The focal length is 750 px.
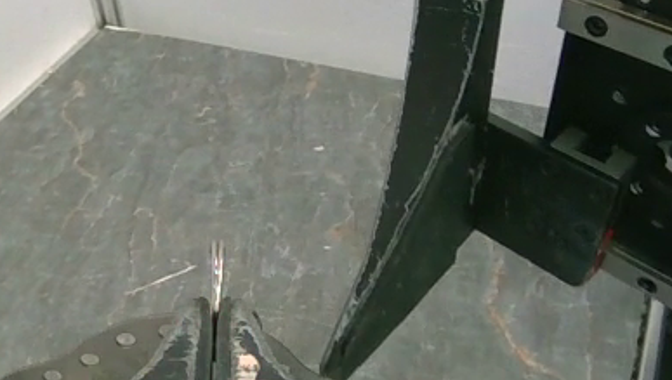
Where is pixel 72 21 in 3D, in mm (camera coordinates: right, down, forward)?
(-355, -227, 975)

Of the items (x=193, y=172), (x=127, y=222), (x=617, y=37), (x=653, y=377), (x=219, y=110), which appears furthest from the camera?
(x=219, y=110)

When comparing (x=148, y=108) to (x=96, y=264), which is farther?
(x=148, y=108)

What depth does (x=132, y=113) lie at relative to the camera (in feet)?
2.806

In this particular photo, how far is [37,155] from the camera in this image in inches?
31.43

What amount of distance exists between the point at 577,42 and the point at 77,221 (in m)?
0.611

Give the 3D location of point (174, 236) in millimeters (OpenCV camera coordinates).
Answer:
(-156, 45, 708)

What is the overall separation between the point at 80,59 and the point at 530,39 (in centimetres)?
54.3

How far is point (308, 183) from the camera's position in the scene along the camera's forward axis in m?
0.765

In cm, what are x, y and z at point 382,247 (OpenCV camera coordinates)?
(1.2, 1.6, 21.4)

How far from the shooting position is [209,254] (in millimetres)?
690

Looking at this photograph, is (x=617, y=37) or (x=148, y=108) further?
(x=148, y=108)

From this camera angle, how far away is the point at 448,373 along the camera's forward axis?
1.969 ft

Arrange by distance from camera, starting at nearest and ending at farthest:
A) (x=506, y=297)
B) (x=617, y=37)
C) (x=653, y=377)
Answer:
1. (x=617, y=37)
2. (x=653, y=377)
3. (x=506, y=297)

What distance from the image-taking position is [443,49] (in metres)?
0.199

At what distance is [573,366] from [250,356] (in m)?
0.546

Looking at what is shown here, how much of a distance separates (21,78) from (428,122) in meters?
0.815

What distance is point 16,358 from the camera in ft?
1.972

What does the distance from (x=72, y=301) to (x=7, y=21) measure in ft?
1.325

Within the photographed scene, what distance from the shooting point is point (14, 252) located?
0.690 meters

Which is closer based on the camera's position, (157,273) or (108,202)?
(157,273)

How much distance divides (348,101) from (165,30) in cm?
31.6

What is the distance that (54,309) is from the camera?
64.0cm
